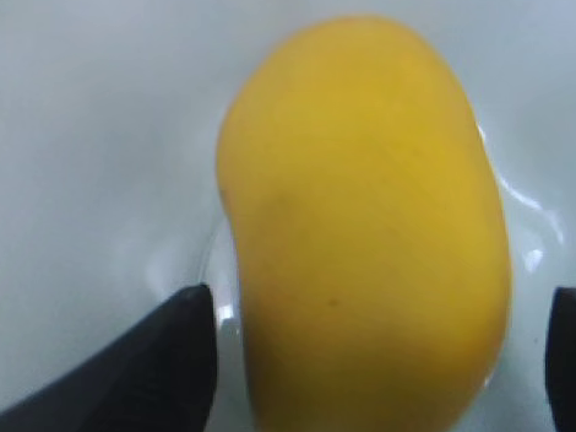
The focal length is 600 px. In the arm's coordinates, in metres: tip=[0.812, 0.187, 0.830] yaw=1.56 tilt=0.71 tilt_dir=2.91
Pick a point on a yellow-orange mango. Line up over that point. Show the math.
Yellow-orange mango: pixel (368, 238)
Where the gripper would land: (380, 346)
Gap right in the picture ≈ -0.005 m
Gap up in the picture ≈ 0.019 m
Picture right, in the arm's axes = (cos(yaw), sin(yaw)) = (cos(1.56), sin(1.56)) = (0.011, 1.000)
Picture up, in the arm's axes = (-sin(yaw), cos(yaw)) = (-1.000, 0.011)
Move = gap right * picture right + gap up * picture up = -0.005 * (0.011, 1.000) + 0.019 * (-1.000, 0.011) = (-0.019, -0.005) m
New position = tip + move = (0.812, 0.187) + (-0.019, -0.005) = (0.793, 0.182) m
Distance to move = sqrt((-0.019)^2 + (-0.005)^2) = 0.01965 m
Lined up already (within 0.02 m)? 0.01965 < 0.02, so yes
